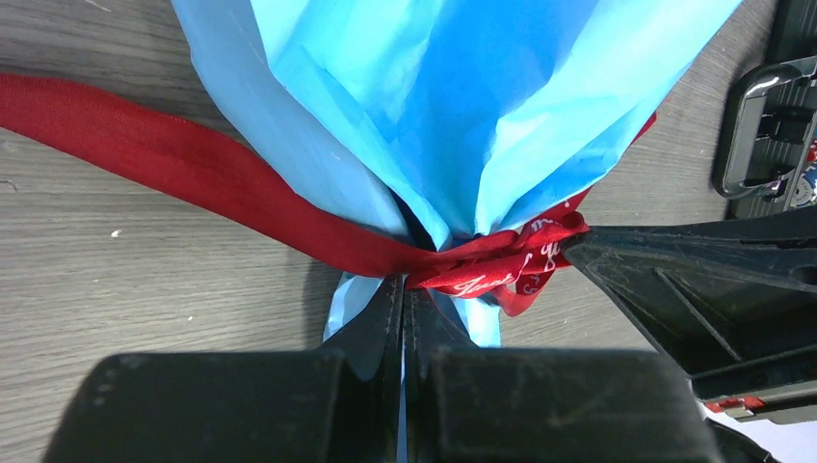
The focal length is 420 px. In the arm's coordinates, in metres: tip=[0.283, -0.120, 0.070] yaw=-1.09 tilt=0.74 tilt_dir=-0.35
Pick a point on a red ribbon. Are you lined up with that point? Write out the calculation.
Red ribbon: at (154, 149)
Going straight down, the gripper lands at: (330, 231)
Error right in the picture ~ -0.062 m
Error up in the picture ~ 0.047 m
Picture right, in the arm's axes = (cos(yaw), sin(yaw)) = (cos(-1.09), sin(-1.09)) = (0.462, -0.887)
Picture up, in the arm's axes = (-sin(yaw), cos(yaw)) = (0.887, 0.462)
Move = error right * picture right + error up * picture up = -0.062 * (0.462, -0.887) + 0.047 * (0.887, 0.462) = (0.013, 0.077) m
Goal = tip + move = (0.283, -0.120) + (0.013, 0.077) = (0.296, -0.043) m
Distance to move = sqrt(0.013**2 + 0.077**2) = 0.078 m
Lined up (within 0.02 m)? 0.078 >= 0.02, so no
